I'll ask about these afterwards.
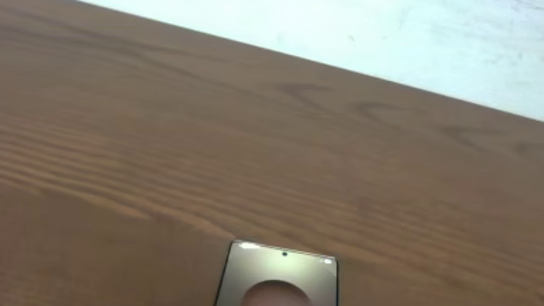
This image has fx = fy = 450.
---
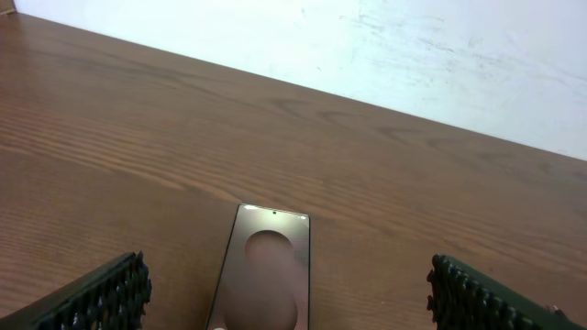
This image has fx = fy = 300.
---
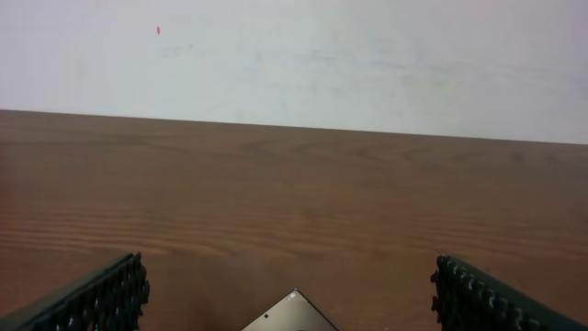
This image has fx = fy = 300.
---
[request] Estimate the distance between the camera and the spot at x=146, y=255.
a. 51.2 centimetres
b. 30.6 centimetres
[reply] b
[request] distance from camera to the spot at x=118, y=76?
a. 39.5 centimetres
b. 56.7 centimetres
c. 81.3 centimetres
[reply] b
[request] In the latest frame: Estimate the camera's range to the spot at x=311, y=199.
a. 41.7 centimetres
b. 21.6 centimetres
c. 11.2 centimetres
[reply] a
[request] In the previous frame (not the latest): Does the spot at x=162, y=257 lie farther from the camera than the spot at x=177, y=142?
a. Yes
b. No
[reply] b
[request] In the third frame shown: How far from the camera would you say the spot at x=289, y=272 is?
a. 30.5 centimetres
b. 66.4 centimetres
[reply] a
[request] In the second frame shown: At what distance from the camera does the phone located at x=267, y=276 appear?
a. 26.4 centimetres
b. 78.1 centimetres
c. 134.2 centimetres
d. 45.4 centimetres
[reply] a
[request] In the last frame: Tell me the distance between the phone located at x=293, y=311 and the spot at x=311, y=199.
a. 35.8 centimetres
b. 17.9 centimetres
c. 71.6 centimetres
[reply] b
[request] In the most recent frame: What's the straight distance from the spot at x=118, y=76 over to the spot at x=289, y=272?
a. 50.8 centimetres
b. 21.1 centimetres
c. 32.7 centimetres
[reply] a
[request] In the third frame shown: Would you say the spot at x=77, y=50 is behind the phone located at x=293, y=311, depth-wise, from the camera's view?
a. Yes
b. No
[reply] a
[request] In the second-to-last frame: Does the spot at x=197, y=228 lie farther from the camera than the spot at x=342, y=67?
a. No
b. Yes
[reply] a
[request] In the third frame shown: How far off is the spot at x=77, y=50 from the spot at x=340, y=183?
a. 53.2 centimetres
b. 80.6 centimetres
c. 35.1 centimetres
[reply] a
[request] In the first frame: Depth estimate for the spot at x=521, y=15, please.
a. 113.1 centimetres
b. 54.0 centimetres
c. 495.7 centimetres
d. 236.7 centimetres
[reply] b
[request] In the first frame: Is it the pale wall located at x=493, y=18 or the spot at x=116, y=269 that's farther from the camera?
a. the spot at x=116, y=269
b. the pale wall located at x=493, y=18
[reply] b
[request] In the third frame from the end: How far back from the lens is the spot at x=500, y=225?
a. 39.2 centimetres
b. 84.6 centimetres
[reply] a
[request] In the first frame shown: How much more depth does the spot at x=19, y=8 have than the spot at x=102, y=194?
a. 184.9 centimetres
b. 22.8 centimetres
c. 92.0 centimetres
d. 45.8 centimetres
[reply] b
